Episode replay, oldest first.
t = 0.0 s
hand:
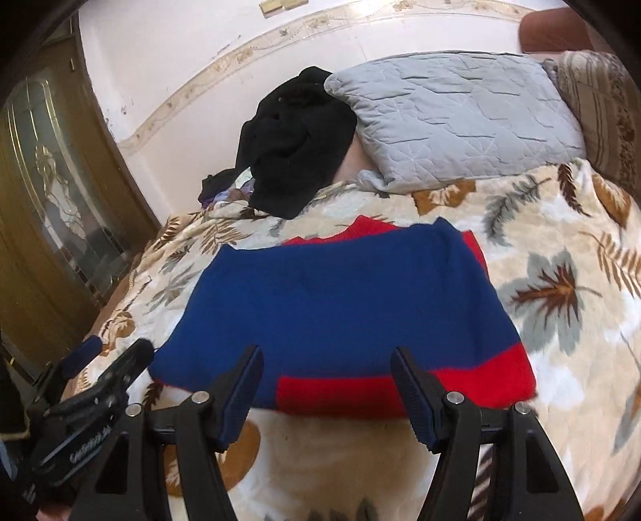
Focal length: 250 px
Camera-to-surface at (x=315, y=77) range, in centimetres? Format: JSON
{"value_cm": 54.0}

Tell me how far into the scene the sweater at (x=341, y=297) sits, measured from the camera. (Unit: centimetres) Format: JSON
{"value_cm": 25.1}

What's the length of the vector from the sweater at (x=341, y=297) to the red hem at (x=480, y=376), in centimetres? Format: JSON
{"value_cm": 15.5}

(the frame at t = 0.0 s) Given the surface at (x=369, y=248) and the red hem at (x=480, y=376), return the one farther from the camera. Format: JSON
{"value": "surface at (x=369, y=248)"}

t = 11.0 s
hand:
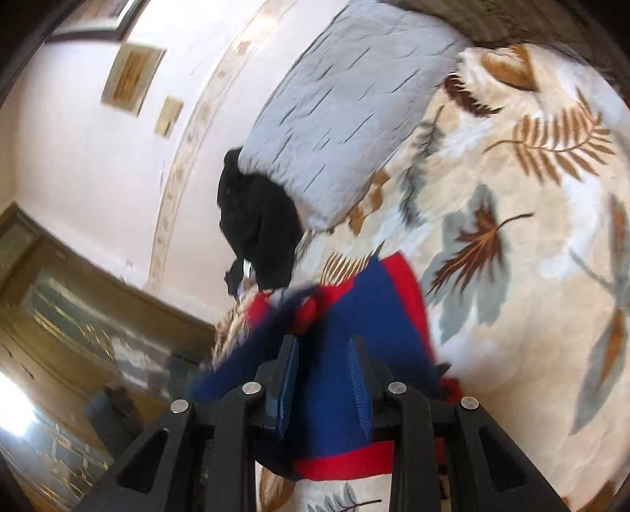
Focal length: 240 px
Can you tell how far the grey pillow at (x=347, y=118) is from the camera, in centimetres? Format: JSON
{"value_cm": 38.3}

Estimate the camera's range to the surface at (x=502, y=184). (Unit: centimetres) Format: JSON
{"value_cm": 18.3}

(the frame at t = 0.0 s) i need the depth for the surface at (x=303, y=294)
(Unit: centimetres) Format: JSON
{"value_cm": 27.2}

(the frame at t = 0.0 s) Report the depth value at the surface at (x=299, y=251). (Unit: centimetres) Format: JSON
{"value_cm": 33.4}

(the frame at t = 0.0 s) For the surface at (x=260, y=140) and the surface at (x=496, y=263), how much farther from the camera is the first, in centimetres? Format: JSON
{"value_cm": 34.5}

